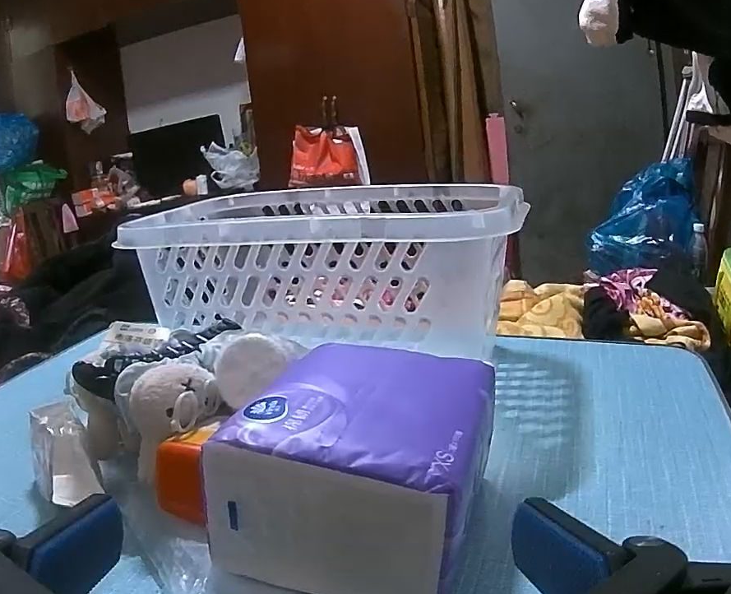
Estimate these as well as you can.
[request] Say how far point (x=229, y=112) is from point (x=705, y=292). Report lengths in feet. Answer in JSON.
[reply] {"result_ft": 8.8}
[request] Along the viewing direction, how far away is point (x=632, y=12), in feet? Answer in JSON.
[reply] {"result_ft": 3.8}
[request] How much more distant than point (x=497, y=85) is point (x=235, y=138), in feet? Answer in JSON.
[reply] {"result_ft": 1.6}
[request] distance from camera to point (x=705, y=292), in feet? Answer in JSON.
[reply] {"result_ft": 3.9}
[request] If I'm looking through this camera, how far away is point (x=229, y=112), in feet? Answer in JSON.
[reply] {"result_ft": 10.5}
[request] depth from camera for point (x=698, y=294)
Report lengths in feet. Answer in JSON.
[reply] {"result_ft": 3.9}
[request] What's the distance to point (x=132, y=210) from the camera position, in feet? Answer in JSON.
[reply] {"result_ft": 9.9}
